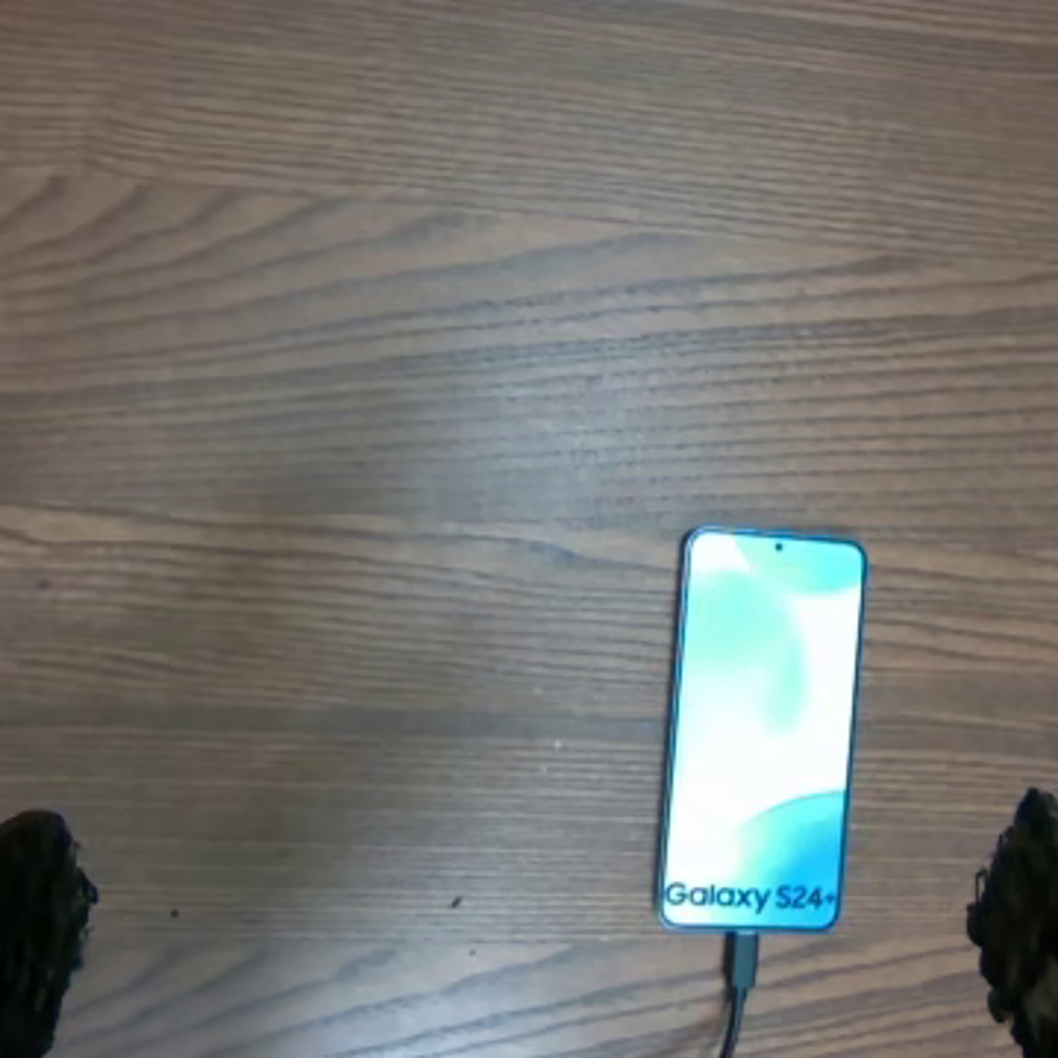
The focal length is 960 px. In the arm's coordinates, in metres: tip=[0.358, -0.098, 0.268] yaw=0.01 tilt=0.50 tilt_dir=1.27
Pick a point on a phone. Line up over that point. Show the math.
Phone: at (771, 601)
Going straight down, the gripper lands at: (427, 632)
Gap right in the picture: about 0.135 m
Gap up in the picture: about 0.012 m
Picture right, in the arm's axes = (cos(yaw), sin(yaw)) = (cos(0.01), sin(0.01)) = (1.000, 0.010)
Picture up, in the arm's axes = (-sin(yaw), cos(yaw)) = (-0.010, 1.000)
Move = gap right * picture right + gap up * picture up = 0.135 * (1.000, 0.010) + 0.012 * (-0.010, 1.000) = (0.135, 0.013) m
Goal = tip + move = (0.358, -0.098) + (0.135, 0.013) = (0.493, -0.085) m
Distance to move = sqrt(0.135^2 + 0.013^2) = 0.136 m
Lined up before moving (within 0.02 m)? 0.136 >= 0.02, so no
